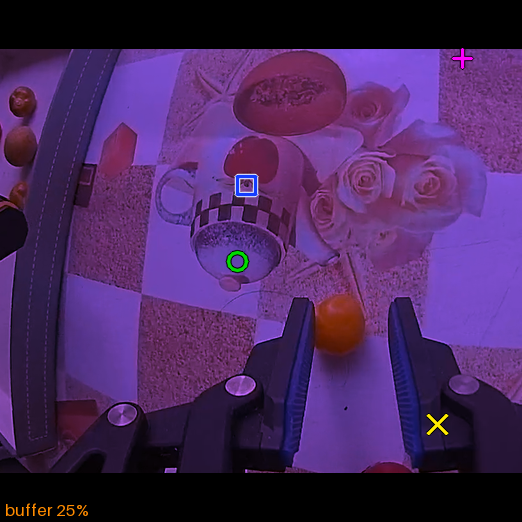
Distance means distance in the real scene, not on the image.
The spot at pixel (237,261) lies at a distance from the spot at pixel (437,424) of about 11.4 cm.
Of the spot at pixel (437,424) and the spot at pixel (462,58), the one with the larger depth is the spot at pixel (462,58).
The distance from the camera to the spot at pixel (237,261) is 16.6 cm.
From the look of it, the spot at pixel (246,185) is 16.5 cm from the camera.
